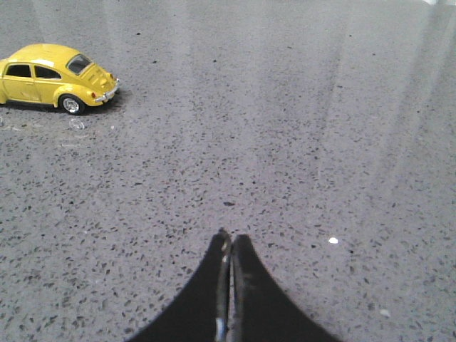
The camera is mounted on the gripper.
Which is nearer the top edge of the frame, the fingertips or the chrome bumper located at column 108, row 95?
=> The chrome bumper located at column 108, row 95 is closer to the top edge than the fingertips.
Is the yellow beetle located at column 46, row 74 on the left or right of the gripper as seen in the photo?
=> Pretty sure it's left.
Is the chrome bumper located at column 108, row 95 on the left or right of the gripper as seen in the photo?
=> Pretty sure it's left.
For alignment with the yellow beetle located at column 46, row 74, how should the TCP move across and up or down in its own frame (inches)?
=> The gripper should go 5.1 in to the left and 1.7 in up.
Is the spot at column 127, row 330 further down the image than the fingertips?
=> Yes.
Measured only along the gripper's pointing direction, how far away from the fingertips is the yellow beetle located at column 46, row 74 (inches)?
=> 6.4 in or so.
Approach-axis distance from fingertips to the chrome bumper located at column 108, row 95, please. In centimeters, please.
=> That'd be 16.9 cm.
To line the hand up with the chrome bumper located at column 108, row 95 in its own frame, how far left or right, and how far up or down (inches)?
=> The alignment correction needed for the chrome bumper located at column 108, row 95 in the gripper's own frame is 3.6 in to the left and 1.0 in up.
